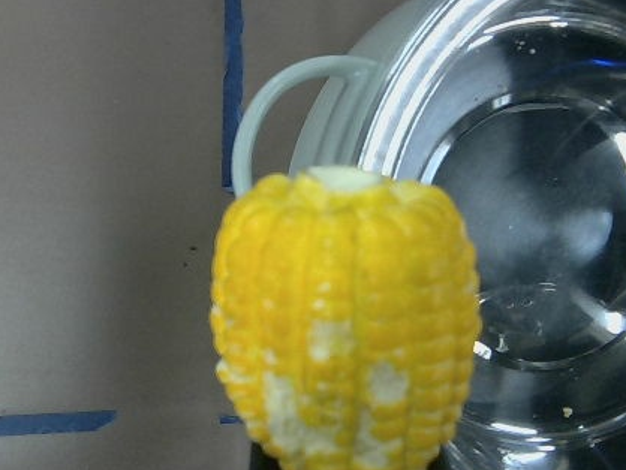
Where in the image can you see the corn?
(348, 336)

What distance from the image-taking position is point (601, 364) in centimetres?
35.8

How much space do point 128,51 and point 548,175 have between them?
0.717 ft

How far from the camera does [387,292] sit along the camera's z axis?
122 millimetres

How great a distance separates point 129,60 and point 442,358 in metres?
0.257

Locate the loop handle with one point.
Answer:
(282, 111)

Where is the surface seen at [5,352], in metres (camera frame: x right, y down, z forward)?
(-0.150, 0.057, 0.337)

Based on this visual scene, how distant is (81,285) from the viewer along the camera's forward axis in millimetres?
340

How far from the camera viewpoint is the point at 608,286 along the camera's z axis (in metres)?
0.363

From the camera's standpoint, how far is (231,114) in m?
0.344

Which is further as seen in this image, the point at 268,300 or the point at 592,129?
the point at 592,129

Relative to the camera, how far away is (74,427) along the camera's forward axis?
34.5 cm

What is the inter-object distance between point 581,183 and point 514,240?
0.045m

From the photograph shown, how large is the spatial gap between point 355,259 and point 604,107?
0.270 meters

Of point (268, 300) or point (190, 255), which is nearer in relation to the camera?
point (268, 300)

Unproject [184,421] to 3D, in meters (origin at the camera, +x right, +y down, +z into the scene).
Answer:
(-0.065, 0.094, 0.354)

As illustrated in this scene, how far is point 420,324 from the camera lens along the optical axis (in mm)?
125

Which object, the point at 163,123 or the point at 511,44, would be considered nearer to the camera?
the point at 511,44

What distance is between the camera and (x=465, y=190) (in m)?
0.345
